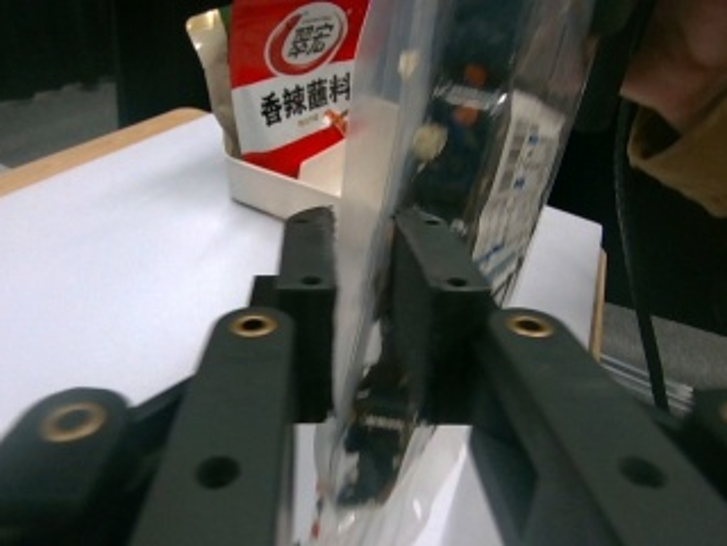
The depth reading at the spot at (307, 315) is 8.6 centimeters.
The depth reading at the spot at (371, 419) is 11.7 centimeters.
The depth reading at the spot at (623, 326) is 163.9 centimeters.
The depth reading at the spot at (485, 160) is 12.1 centimeters.
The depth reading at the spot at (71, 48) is 216.2 centimeters.
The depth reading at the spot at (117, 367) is 29.7 centimeters.
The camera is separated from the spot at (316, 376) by 9.0 centimeters.
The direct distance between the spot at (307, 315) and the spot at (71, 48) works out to 267.5 centimeters.
